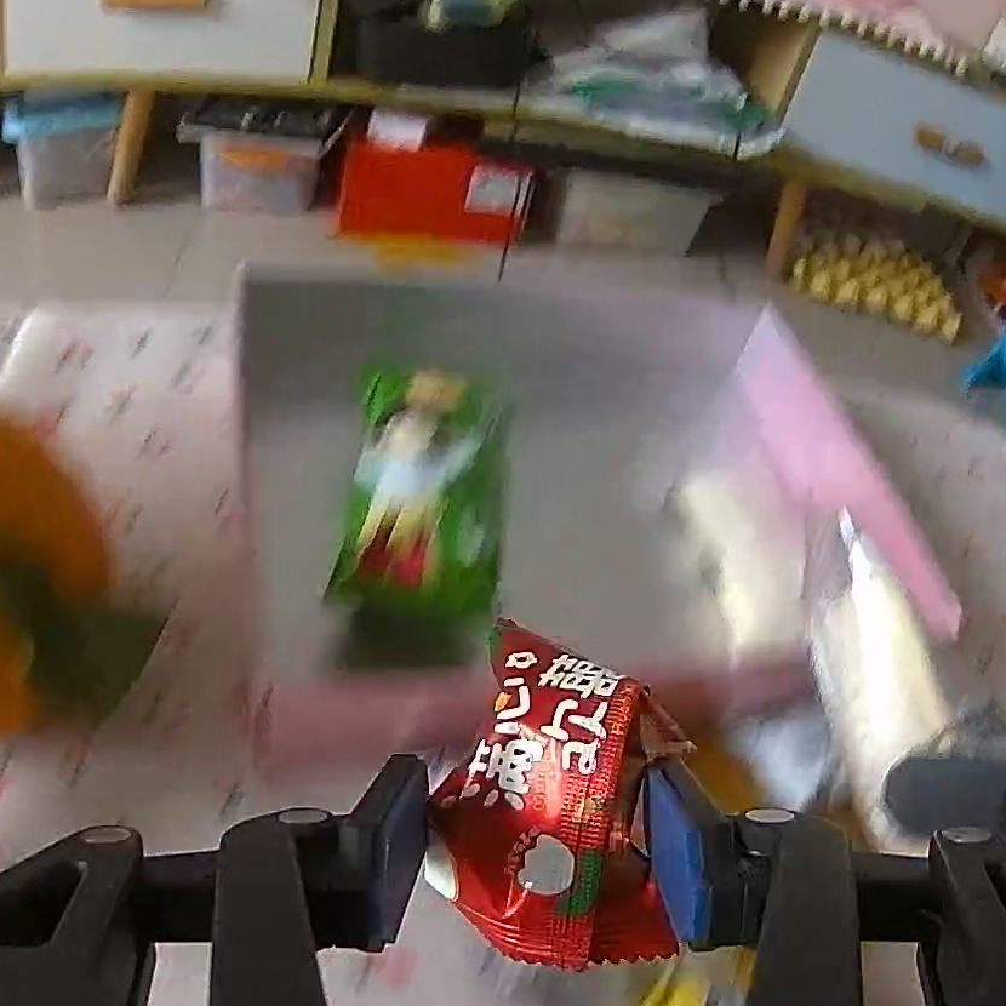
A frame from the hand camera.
Does the green packet at 423,507 lie closer to the camera than the red packet at 552,879, or farther from it?
farther

Where is the red packet at 552,879 vertically in the frame compared to the green packet at 423,507, up or down?
down

Is the green packet at 423,507 more than 2cm in width?
Yes

